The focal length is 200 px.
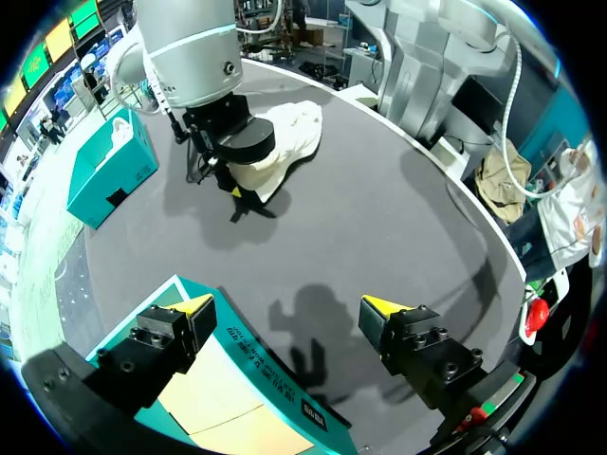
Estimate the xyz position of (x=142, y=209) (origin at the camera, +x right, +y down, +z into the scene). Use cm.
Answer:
(-39.8, -4.4, 40.5)

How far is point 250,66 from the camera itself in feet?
2.42

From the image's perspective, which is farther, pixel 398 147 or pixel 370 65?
pixel 370 65

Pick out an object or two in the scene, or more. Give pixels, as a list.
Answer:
- white cloth [280, 142]

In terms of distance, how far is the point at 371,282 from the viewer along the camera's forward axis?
13.21 inches

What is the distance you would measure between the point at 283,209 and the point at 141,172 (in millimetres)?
421

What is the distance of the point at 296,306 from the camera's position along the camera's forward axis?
32.2cm

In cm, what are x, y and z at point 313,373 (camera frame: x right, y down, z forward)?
(2.7, 24.7, 27.3)

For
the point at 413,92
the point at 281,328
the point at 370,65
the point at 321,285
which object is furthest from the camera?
the point at 370,65

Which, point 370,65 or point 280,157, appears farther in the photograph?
point 370,65

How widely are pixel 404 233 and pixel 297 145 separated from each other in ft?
0.94

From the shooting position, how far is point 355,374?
0.879 feet

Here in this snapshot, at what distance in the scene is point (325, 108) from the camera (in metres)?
0.54

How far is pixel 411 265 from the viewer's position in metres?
0.34

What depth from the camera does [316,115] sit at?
44.3 centimetres

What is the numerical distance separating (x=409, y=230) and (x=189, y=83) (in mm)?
438

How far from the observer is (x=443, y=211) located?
39.2 cm

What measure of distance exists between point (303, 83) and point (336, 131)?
32.3cm
